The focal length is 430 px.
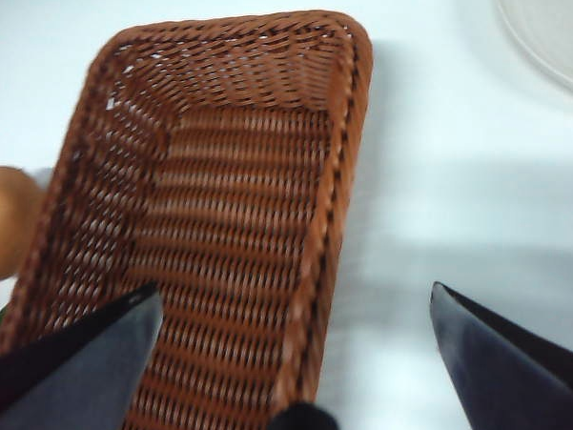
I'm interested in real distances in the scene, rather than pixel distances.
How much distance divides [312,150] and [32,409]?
227 mm

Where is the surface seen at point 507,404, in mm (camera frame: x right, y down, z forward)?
(48, 41, 93)

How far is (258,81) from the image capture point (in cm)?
27.9

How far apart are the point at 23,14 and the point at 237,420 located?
447 mm

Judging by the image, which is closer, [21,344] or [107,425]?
[107,425]

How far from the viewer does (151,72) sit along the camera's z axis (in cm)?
29.2

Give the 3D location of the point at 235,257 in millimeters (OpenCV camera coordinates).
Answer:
(-32, 27, 275)

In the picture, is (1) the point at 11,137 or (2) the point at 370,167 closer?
(2) the point at 370,167

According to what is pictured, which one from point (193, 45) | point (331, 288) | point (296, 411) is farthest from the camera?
point (193, 45)

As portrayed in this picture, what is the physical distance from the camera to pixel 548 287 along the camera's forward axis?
0.22 m

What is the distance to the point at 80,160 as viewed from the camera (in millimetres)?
267

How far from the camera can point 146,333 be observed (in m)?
0.12

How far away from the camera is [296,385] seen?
0.18 meters

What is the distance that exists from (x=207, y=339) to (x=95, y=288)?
0.08 metres

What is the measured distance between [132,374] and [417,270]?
0.18 meters

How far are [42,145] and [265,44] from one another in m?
0.23

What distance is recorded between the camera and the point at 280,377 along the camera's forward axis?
0.591ft

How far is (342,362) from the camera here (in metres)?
0.24

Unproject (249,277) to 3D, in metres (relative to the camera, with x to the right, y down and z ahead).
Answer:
(-0.023, 0.039, 0.269)

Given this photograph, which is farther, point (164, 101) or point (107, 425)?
point (164, 101)

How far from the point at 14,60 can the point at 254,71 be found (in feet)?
0.95

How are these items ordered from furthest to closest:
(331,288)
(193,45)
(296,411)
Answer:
(193,45), (331,288), (296,411)

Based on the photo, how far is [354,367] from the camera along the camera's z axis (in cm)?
24.2
